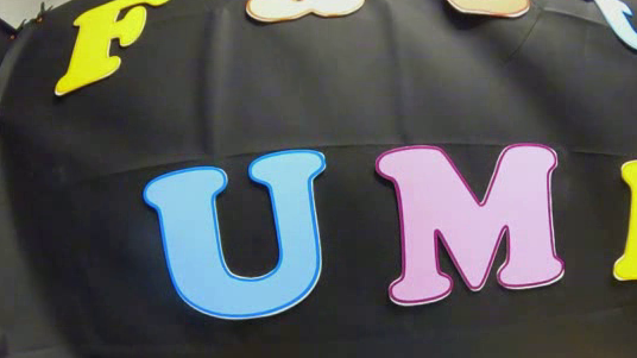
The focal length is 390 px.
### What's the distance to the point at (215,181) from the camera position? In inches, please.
26.4 inches from the camera.

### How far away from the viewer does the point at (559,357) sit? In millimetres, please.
Depth: 581 millimetres.

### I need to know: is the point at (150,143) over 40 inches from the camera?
nope

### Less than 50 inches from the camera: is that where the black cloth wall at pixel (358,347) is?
yep

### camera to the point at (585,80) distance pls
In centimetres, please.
67.1 centimetres or so.

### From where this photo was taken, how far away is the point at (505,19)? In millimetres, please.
Around 712 millimetres.

